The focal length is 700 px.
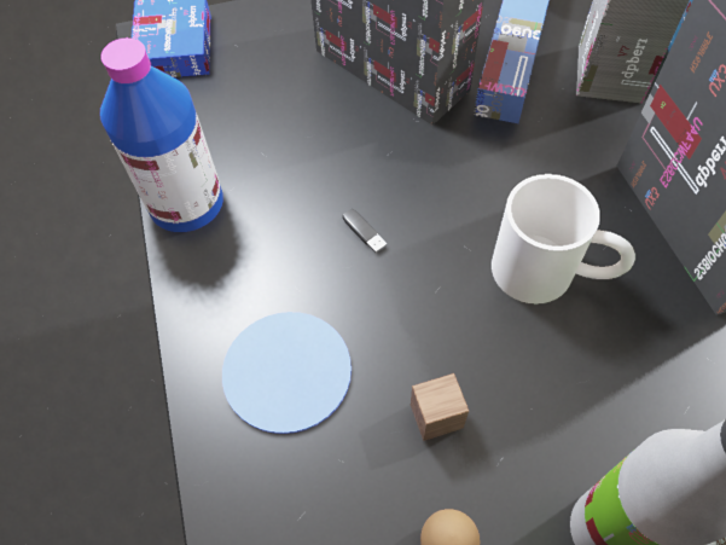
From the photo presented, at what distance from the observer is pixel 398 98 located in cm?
68.4

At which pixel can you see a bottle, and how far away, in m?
[158, 139], 0.520 m

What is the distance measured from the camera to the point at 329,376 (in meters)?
0.545

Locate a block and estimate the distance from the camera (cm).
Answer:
(439, 406), 49.2 cm

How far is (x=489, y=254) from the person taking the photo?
60.2cm

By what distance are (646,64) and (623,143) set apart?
7.1 cm

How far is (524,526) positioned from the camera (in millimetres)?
489

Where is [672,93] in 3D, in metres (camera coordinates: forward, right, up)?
(0.539, 0.237, 0.137)

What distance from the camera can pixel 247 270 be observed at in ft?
1.969

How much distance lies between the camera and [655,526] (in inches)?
14.08

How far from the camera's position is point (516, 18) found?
693 millimetres

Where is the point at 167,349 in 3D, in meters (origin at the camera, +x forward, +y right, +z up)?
(0.565, -0.159, -0.063)

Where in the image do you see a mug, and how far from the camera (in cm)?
[551, 224], 58.5 cm

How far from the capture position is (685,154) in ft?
1.786
